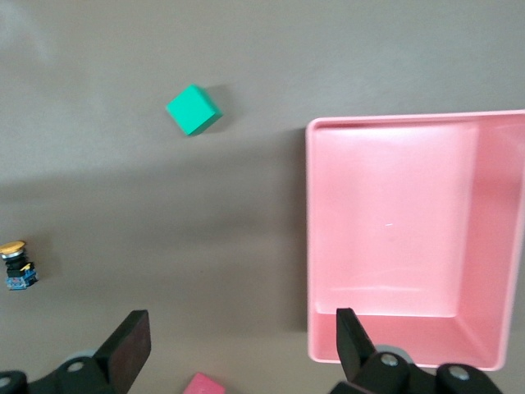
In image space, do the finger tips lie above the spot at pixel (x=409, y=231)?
no
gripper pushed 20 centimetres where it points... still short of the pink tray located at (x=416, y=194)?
yes
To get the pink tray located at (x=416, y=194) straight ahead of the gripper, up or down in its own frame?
up
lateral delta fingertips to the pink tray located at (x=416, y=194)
right by 23.3 centimetres
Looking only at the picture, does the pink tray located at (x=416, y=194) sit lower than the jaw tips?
no
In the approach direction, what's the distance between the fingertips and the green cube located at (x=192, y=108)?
27.2 centimetres
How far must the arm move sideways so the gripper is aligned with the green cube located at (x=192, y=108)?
left by 8.1 centimetres
